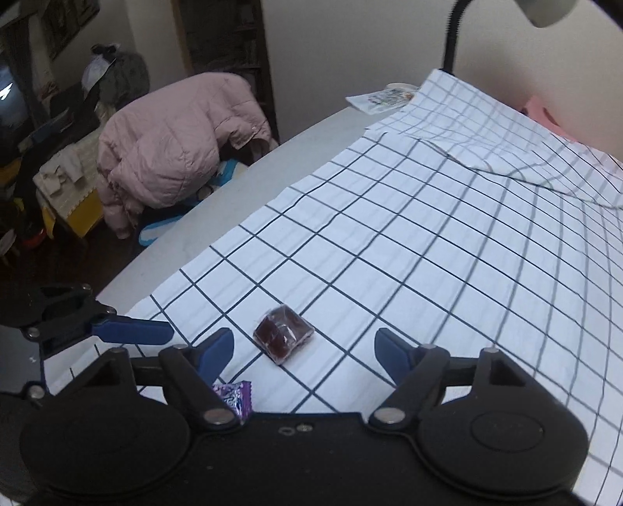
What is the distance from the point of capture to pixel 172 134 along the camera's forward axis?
66.0 cm

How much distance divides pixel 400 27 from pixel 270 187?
64.5 centimetres

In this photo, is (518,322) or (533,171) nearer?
(518,322)

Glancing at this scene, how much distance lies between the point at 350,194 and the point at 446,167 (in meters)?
0.154

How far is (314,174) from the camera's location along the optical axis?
1.155ft

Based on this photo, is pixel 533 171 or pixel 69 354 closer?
pixel 69 354

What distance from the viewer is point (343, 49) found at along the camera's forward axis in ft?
2.263

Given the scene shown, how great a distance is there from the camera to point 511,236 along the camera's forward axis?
26.5 cm

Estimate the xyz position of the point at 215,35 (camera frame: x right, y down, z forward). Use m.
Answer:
(-0.992, -2.508, 2.317)

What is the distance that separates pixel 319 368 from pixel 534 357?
0.186 metres

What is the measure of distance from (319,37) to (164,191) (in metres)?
0.657

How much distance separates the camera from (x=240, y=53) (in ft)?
8.267

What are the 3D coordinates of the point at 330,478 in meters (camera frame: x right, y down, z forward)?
(0.004, 0.037, 0.040)

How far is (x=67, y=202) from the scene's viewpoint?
3.656 feet

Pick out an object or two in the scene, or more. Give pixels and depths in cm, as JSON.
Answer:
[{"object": "pink jacket", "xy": [171, 136], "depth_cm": 65.7}, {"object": "purple wrapper", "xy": [233, 396], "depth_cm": 18.0}, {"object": "brown pack", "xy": [282, 336], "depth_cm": 19.2}]

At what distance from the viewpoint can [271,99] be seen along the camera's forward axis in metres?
0.990

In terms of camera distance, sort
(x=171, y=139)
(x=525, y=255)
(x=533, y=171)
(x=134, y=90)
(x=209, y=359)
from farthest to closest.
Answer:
(x=134, y=90) → (x=171, y=139) → (x=533, y=171) → (x=525, y=255) → (x=209, y=359)

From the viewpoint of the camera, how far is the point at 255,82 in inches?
94.83
